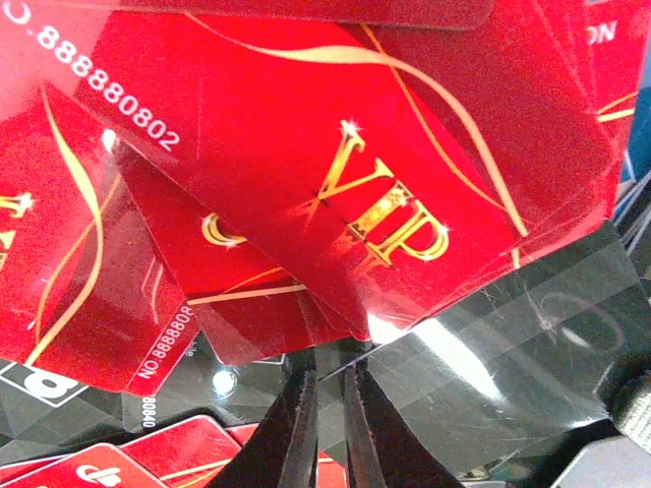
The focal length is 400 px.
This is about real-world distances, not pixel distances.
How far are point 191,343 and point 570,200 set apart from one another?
0.257ft

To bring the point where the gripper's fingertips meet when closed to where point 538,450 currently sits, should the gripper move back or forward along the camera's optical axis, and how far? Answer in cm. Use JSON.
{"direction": "forward", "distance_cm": 2.6}

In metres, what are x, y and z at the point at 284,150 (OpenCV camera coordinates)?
(-0.007, -0.014, 0.060)

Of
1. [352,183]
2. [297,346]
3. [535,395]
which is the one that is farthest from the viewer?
[535,395]

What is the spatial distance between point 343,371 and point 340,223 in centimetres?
4.2

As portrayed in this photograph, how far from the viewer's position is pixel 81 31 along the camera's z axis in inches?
1.98

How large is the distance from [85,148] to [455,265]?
0.210ft

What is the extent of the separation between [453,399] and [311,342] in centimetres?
4.4

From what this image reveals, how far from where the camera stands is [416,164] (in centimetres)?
6.3

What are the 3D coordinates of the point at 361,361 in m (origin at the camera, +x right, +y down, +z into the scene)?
(0.007, 0.026, 0.091)

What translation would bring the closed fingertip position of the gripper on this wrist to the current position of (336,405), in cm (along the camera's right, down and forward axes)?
(0.1, 0.3, 0.1)

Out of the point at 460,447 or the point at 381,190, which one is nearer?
the point at 381,190

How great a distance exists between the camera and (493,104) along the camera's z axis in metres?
0.06

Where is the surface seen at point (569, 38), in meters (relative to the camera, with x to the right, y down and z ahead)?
(0.036, -0.032, 0.059)

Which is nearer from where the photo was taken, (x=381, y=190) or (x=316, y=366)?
(x=381, y=190)

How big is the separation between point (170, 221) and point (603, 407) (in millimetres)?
122

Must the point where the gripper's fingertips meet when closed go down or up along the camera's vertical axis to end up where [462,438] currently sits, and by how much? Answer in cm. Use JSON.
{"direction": "down", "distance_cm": 1.9}

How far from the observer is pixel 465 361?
0.10m

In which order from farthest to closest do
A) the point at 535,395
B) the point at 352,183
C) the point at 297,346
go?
the point at 535,395 → the point at 297,346 → the point at 352,183

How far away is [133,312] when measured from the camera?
7.6 centimetres

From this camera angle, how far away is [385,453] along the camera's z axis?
0.06 meters

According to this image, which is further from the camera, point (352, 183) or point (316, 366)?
point (316, 366)

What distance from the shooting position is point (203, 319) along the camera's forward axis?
7.7 cm

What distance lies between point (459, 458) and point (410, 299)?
0.226 ft

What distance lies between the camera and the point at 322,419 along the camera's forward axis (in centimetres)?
9.8

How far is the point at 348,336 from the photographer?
0.275ft

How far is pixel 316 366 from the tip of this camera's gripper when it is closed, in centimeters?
1.0
